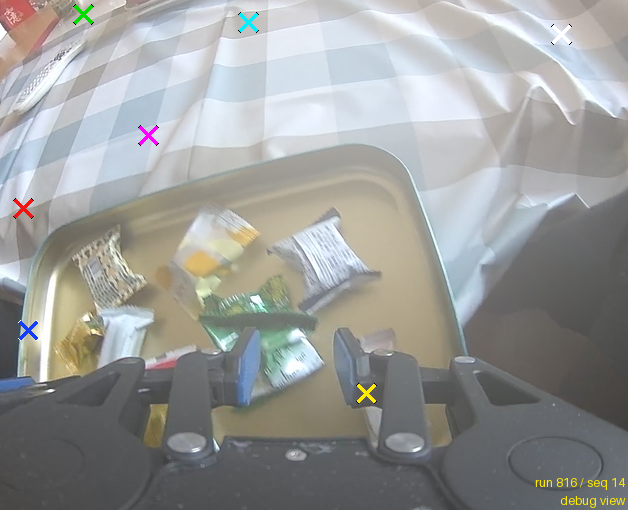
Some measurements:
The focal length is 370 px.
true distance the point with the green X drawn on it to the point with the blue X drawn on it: 29.7 inches
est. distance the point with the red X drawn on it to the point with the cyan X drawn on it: 14.0 inches
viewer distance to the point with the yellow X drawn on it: 3.7 inches
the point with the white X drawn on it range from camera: 12.5 inches
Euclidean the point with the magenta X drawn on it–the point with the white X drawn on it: 19.5 inches
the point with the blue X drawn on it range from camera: 8.8 inches
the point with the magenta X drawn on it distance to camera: 13.3 inches
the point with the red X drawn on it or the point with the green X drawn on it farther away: The point with the green X drawn on it
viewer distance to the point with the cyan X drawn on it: 15.6 inches
